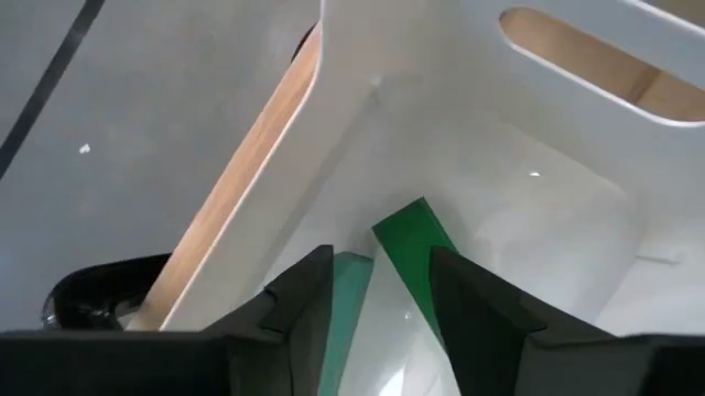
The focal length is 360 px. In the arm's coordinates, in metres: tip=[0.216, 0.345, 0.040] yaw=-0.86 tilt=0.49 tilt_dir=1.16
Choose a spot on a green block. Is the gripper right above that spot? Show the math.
Green block: at (419, 259)
Spot straight below the gripper: (399, 256)
Offset right in the picture ≈ 0.009 m
Offset up in the picture ≈ -0.001 m
Picture right, in the arm's axes = (cos(yaw), sin(yaw)) = (cos(-0.86), sin(-0.86)) = (0.652, -0.758)
Picture up, in the arm's axes = (-sin(yaw), cos(yaw)) = (0.758, 0.652)
Move = offset right * picture right + offset up * picture up = 0.009 * (0.652, -0.758) + (-0.001) * (0.758, 0.652) = (0.005, -0.007) m
Target = tip + move = (0.216, 0.345) + (0.005, -0.007) = (0.221, 0.338) m
Distance to move = sqrt(0.005^2 + (-0.007)^2) = 0.009 m
Lined up (within 0.02 m)? 0.009 < 0.02, so yes
